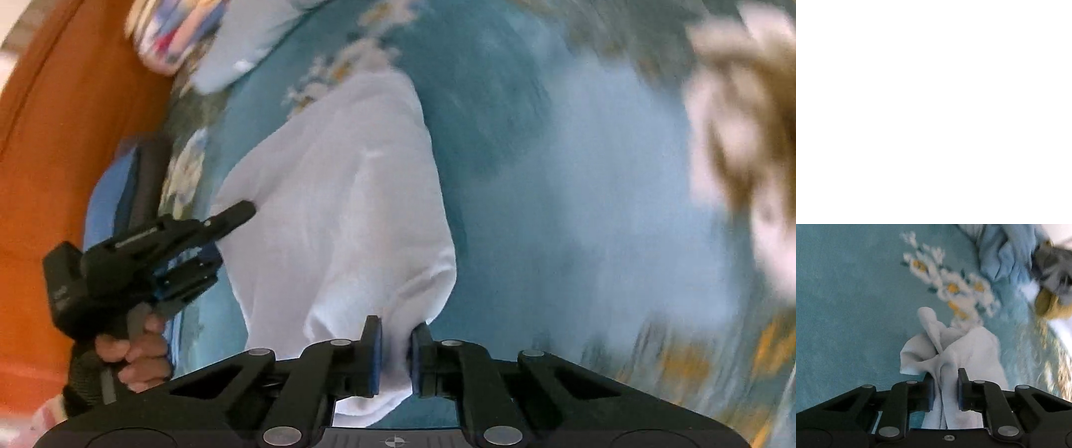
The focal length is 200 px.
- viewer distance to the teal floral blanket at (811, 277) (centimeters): 16.6
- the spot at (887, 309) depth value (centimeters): 22.3
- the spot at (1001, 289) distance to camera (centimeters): 42.9
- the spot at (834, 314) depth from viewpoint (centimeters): 17.8
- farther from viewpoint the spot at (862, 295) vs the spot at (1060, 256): spot at (1060, 256)
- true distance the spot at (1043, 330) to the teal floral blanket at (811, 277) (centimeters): 59.5
